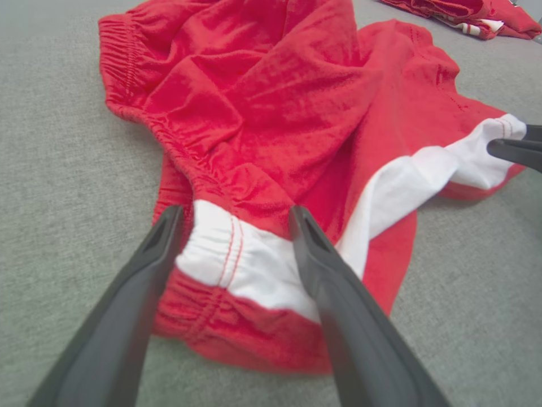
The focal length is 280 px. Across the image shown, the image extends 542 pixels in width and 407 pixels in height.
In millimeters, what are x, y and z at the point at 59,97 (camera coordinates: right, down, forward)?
(-131, -66, 156)

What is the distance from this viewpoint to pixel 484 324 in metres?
0.130

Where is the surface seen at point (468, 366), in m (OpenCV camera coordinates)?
(0.079, 0.066, 0.117)

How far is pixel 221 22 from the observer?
0.176 metres

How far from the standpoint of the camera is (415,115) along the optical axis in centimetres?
19.9

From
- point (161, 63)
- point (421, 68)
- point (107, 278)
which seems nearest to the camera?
point (107, 278)

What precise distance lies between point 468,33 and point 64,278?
1.556 ft

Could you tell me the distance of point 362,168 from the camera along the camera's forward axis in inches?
5.09

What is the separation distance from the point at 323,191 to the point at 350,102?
4.6 centimetres

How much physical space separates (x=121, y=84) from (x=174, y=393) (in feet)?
0.507

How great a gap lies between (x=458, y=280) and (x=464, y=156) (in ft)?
0.253

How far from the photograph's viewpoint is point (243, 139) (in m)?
0.147

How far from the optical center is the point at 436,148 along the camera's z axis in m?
0.163

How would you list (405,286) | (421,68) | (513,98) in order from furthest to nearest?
(513,98) > (421,68) > (405,286)

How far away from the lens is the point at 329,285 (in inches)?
2.99

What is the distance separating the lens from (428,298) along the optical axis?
0.436 feet

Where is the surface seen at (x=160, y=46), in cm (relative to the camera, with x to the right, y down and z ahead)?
(-7.1, -10.2, 16.9)

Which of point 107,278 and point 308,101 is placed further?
point 308,101

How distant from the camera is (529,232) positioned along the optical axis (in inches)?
6.65

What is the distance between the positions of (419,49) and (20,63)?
306mm

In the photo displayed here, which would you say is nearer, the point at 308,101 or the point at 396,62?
the point at 308,101

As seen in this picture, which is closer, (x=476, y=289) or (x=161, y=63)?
(x=476, y=289)

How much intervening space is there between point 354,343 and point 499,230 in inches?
5.95
